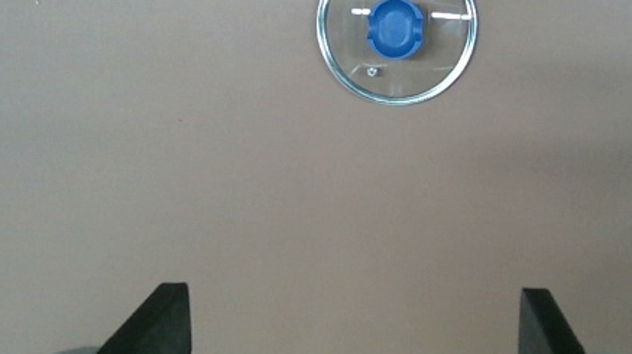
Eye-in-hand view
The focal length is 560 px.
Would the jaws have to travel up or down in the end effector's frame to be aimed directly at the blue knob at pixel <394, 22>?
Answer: Up
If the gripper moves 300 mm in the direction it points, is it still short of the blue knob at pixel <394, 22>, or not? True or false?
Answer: True
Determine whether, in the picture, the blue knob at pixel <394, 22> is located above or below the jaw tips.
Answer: Above
